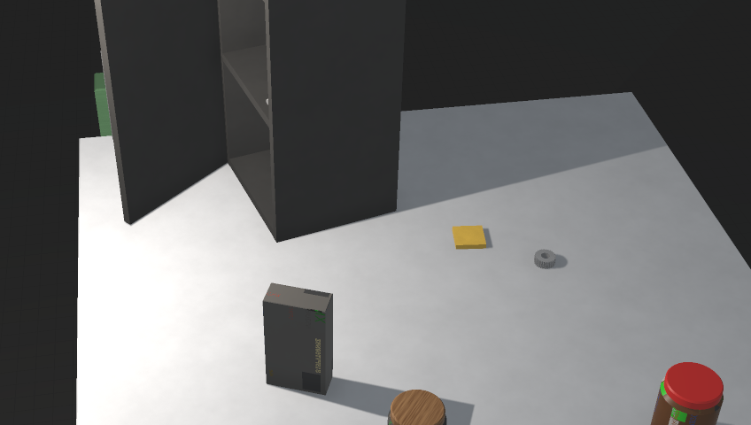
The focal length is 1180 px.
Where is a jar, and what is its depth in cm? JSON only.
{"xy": [689, 396], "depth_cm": 152.8}
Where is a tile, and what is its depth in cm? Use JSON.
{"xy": [468, 237], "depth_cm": 193.6}
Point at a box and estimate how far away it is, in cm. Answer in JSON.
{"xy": [298, 338], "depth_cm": 160.6}
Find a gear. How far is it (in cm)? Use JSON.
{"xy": [545, 258], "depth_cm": 189.0}
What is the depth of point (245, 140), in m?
2.075
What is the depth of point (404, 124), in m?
2.211
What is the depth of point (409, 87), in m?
3.944
